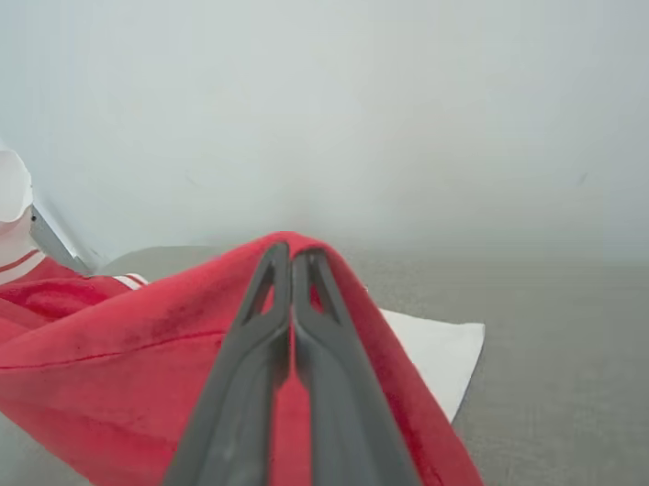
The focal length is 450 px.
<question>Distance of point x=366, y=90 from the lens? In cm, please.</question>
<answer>51.1 cm.</answer>
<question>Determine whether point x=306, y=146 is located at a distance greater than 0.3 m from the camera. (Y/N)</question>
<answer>Y.</answer>
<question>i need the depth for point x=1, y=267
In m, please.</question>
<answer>0.269 m.</answer>
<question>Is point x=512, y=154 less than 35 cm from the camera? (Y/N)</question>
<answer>N.</answer>
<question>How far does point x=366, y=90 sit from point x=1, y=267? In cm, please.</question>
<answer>39.7 cm.</answer>
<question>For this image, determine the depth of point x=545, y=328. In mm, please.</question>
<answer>334 mm.</answer>
